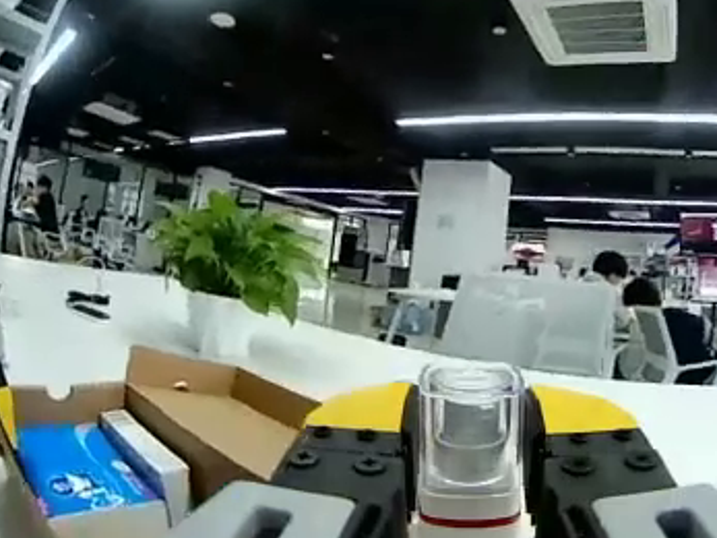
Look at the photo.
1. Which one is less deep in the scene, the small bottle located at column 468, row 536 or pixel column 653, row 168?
The small bottle located at column 468, row 536 is in front.
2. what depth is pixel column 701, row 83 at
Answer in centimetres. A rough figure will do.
Its depth is about 235 cm.
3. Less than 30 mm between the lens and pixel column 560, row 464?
No
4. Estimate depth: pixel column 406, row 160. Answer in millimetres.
Depth: 5167 mm.
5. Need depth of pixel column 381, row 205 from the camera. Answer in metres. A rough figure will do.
Roughly 5.30 m.
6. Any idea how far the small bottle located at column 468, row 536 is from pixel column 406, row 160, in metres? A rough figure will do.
The distance is about 5.28 m.
